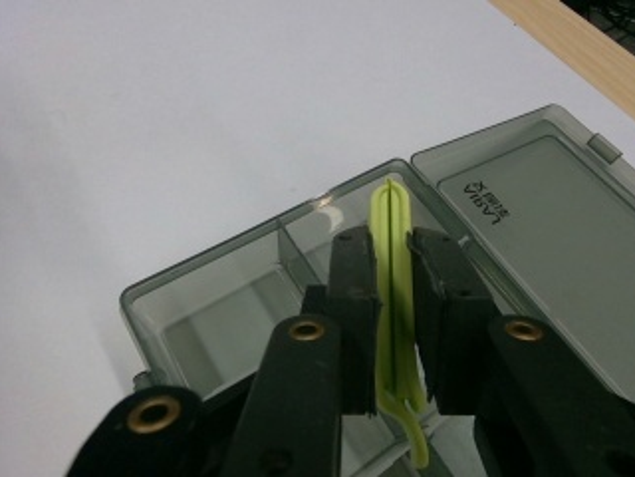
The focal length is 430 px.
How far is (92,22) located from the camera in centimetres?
29.6

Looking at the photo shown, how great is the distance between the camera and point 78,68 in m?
0.274

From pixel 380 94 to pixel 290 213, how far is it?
0.445 ft

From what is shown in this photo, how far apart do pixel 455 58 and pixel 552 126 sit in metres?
0.084

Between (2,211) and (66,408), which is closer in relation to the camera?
(66,408)

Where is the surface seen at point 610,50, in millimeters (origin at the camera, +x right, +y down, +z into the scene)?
(240, -154, 331)

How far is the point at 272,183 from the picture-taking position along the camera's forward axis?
9.29 inches

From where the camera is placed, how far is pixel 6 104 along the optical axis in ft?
0.842

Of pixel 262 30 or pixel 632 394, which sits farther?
pixel 262 30

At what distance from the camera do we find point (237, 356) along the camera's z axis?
190 millimetres

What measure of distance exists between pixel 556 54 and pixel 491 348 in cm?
32.5

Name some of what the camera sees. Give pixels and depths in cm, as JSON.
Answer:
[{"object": "yellow-green clip", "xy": [391, 261], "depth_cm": 9.0}]

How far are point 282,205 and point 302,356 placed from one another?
16.9 cm

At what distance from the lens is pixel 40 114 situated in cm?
25.4

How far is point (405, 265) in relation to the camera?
0.090 metres

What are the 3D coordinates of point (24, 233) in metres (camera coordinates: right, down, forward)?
(-0.138, -0.002, 0.216)

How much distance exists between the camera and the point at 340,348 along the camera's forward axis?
0.067 m

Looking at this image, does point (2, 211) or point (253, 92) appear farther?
point (253, 92)
